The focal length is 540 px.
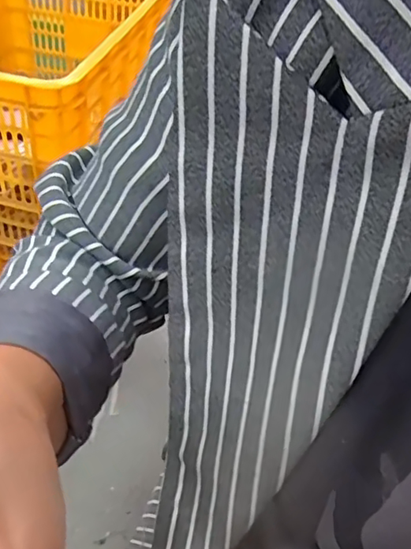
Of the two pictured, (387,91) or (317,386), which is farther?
(317,386)

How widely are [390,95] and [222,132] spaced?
5.1 centimetres

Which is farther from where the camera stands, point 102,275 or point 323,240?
point 102,275

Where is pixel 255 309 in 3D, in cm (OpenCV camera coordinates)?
(1.9, 1.4, 21.5)

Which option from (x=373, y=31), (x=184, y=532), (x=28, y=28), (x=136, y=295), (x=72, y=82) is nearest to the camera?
(x=373, y=31)

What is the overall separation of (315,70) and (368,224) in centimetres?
4.9

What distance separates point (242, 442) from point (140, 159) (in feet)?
0.441

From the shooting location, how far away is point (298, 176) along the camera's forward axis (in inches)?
7.44

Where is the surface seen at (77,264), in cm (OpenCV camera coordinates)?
(-6.6, -0.5, 27.8)

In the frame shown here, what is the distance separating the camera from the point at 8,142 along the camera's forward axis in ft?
2.754

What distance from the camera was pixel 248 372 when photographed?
0.224 m

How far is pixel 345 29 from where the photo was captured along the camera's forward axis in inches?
6.75

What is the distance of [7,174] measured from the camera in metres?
0.873

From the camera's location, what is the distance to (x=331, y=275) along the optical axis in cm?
19.5

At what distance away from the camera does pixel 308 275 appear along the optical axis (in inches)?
7.85

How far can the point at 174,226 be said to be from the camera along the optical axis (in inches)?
8.39

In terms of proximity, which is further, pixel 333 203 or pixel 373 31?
pixel 333 203

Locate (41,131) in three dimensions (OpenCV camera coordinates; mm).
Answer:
(-234, -199, 789)

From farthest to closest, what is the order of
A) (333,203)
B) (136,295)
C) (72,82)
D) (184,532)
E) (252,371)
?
(72,82), (136,295), (184,532), (252,371), (333,203)

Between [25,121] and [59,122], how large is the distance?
51mm

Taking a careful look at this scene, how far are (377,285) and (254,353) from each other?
0.058 m

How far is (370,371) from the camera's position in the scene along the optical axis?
0.646 feet

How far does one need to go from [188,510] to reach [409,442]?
0.451 ft
